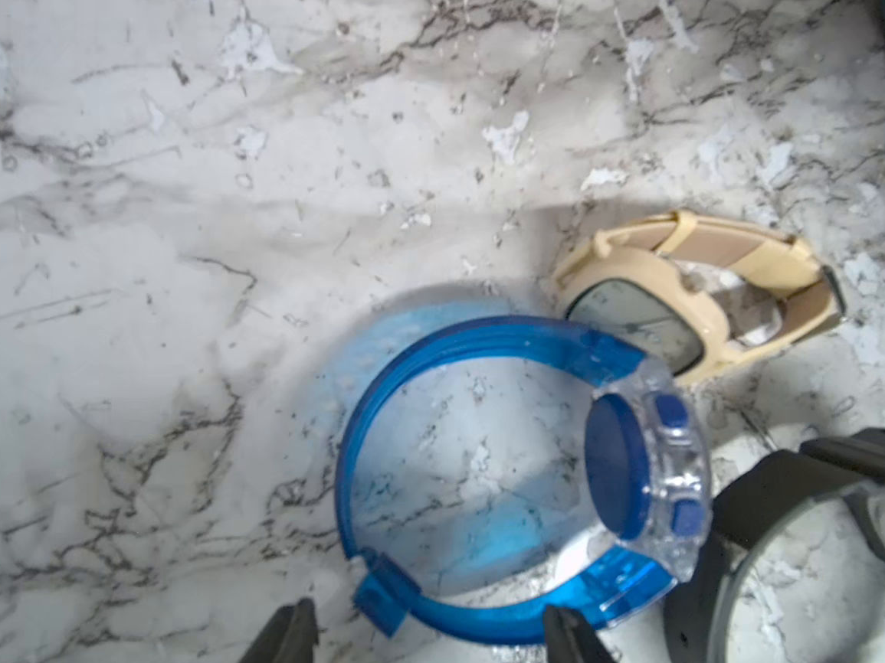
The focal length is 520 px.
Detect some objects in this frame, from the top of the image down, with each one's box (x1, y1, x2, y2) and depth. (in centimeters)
- beige watch: [552, 210, 844, 384], 11.1 cm
- blue transparent watch: [334, 316, 711, 645], 10.1 cm

